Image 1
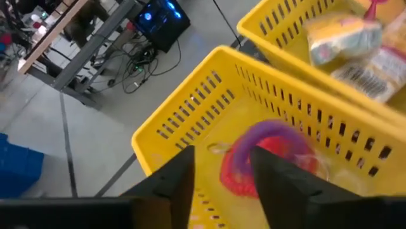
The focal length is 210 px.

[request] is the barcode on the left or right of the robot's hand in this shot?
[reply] right
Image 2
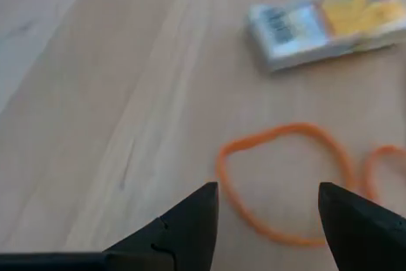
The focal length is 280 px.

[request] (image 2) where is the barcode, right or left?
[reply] right
